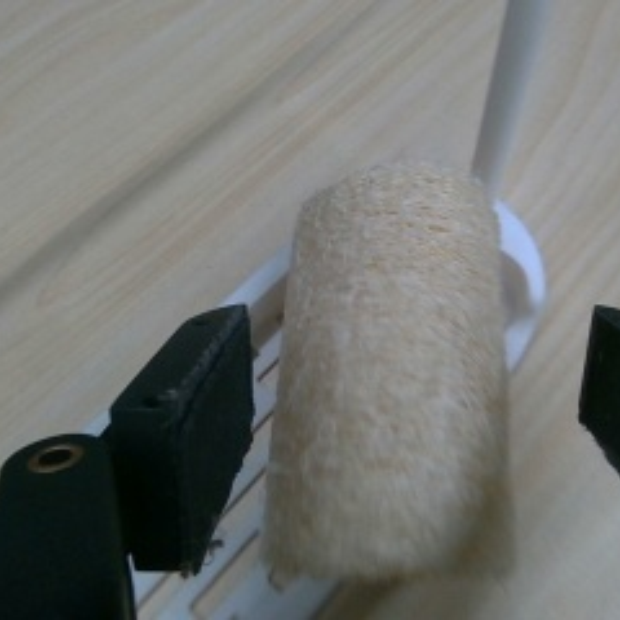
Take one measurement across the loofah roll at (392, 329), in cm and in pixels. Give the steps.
Actual span ≈ 7.7 cm
Edges: (382, 576), (400, 163)
Apparent span = √((400 - 382)² + (576 - 163)²) = 413 px
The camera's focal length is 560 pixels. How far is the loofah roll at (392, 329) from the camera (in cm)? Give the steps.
Distance from the camera = focal length × actual span / apparent span = 560 × 7.7 / 413 = 10.4 cm
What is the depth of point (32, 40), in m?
0.21
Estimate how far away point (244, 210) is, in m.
0.18
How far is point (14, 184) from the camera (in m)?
0.18
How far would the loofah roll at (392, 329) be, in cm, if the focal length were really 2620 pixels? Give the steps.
Distance from the camera = focal length × actual span / apparent span = 2620 × 7.7 / 413 = 48.8 cm
